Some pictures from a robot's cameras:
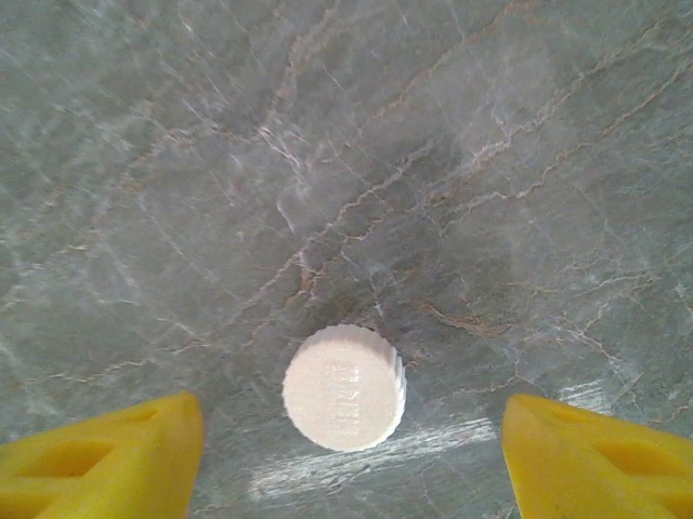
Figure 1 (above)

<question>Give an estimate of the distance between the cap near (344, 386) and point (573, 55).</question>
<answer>0.123 metres.</answer>
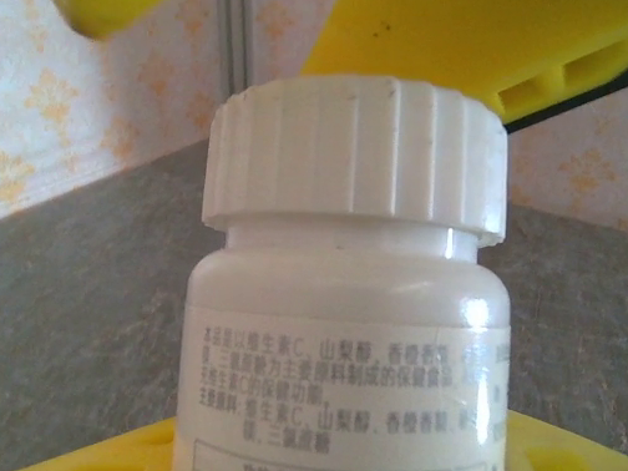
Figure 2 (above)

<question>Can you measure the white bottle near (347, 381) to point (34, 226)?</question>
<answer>0.503 metres.</answer>
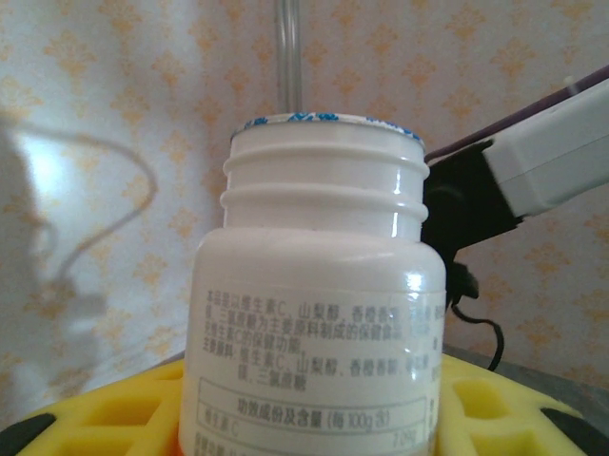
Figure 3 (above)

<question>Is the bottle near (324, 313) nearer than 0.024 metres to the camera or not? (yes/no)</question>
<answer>No.</answer>
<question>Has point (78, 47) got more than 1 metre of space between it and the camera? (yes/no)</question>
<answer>No.</answer>
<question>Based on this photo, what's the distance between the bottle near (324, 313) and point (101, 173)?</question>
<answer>0.544 metres.</answer>
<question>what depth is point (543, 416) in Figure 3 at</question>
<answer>0.060 metres.</answer>
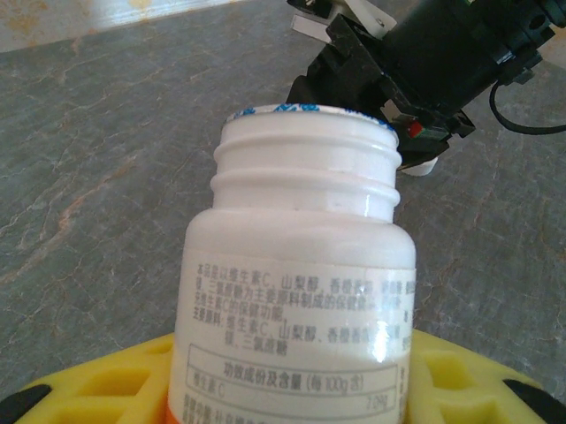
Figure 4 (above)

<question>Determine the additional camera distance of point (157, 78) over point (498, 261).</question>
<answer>0.115 metres.</answer>
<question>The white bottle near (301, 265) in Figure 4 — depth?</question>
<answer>0.055 metres.</answer>
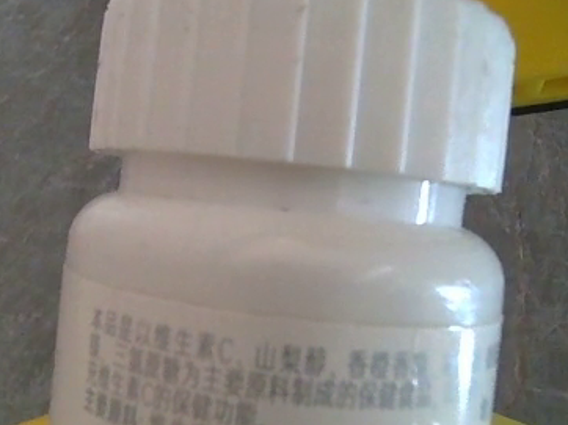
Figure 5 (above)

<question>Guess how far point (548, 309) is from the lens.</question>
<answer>0.314 metres.</answer>
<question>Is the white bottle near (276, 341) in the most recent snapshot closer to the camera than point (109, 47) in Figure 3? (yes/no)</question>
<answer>Yes.</answer>
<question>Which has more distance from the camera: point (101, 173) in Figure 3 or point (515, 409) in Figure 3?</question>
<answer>Point (101, 173) in Figure 3.</answer>
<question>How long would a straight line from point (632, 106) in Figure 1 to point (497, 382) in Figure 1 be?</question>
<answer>0.097 metres.</answer>
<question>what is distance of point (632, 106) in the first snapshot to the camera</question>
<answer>0.125 metres.</answer>
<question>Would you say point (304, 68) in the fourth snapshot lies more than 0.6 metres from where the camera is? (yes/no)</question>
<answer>No.</answer>
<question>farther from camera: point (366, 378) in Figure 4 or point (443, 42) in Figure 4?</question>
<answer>Point (443, 42) in Figure 4.</answer>
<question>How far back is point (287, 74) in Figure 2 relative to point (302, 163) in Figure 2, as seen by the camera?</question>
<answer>0.634 metres.</answer>
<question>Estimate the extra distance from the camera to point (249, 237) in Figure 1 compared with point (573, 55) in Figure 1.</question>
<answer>0.026 metres.</answer>
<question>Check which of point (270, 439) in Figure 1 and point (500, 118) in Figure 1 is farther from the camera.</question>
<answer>Point (270, 439) in Figure 1.</answer>
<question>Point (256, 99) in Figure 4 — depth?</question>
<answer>0.383 metres.</answer>
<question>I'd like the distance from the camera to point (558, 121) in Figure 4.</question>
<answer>0.413 metres.</answer>
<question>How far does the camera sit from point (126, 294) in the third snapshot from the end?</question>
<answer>0.563 metres.</answer>
